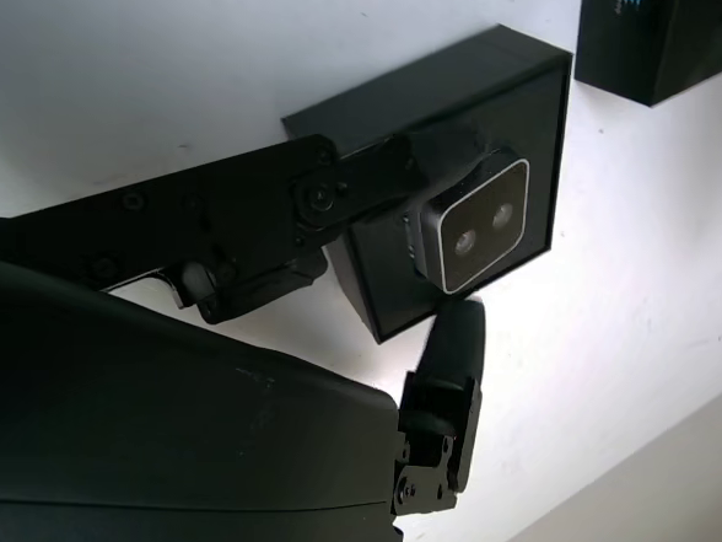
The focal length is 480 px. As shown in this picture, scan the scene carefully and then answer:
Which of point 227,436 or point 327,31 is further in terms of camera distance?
point 327,31

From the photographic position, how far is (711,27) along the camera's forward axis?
17.7cm

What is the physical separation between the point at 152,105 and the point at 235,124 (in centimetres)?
2.5

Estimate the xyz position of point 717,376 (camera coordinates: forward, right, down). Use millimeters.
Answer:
(502, 377, 112)

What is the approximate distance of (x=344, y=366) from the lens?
245 millimetres

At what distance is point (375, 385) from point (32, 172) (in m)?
0.18

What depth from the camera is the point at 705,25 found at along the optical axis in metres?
0.17

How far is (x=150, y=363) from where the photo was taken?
57mm

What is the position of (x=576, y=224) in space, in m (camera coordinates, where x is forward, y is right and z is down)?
(0.263, 0.118, -0.026)

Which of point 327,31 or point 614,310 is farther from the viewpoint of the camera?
point 614,310

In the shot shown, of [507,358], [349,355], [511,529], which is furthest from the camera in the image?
[511,529]

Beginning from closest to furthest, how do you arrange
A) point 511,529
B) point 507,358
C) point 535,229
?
point 535,229
point 507,358
point 511,529

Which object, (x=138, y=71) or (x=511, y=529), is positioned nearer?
(x=138, y=71)

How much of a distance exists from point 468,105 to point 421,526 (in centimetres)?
36.0

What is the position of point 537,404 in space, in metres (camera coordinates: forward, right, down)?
(0.360, 0.132, 0.101)

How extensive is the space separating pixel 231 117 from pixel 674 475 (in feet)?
2.16

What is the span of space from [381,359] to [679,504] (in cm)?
56.0

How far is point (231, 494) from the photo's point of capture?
0.212ft

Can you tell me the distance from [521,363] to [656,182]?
0.14 meters

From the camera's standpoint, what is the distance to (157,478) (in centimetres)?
5.7

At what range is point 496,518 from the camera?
1.487ft

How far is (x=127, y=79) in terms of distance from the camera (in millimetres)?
137

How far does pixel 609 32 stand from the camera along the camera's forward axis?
0.19 meters
